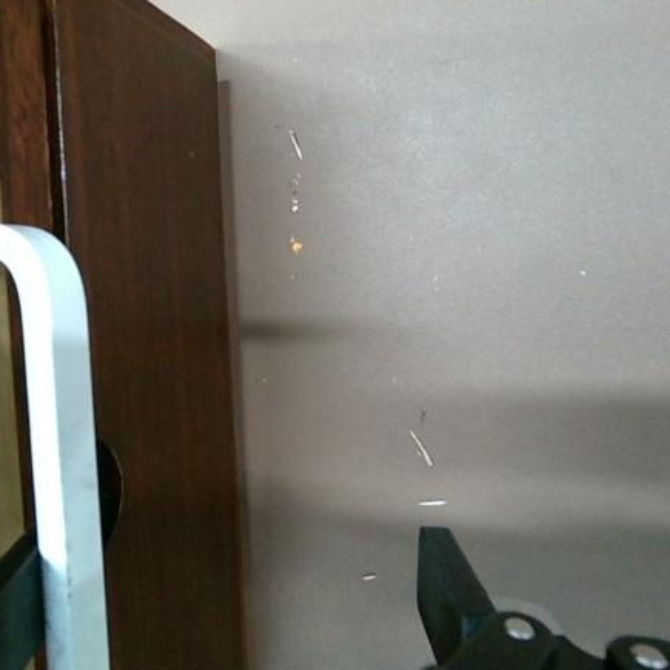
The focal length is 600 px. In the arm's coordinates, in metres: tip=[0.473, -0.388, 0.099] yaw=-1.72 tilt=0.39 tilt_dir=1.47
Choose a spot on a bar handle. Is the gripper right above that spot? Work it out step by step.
Bar handle: at (63, 448)
Going straight down, the gripper lands at: (351, 429)
Gap right in the image ≈ -0.023 m
Gap up in the image ≈ 0.037 m, ignoring height (the point only appears below the landing spot because of the viewpoint)
Image right, in the arm's axes = (cos(yaw), sin(yaw)) = (cos(-1.72), sin(-1.72)) = (-0.149, -0.989)
Image up, in the arm's axes = (-sin(yaw), cos(yaw)) = (0.989, -0.149)
Move = gap right × image right + gap up × image up = -0.023 × (-0.149, -0.989) + 0.037 × (0.989, -0.149) = (0.040, 0.017) m
New position = tip + move = (0.473, -0.388) + (0.040, 0.017) = (0.513, -0.371) m
Distance to move = √(0.040² + 0.017²) = 0.043 m
Lined up (within 0.02 m)? 0.043 ≥ 0.02, so no
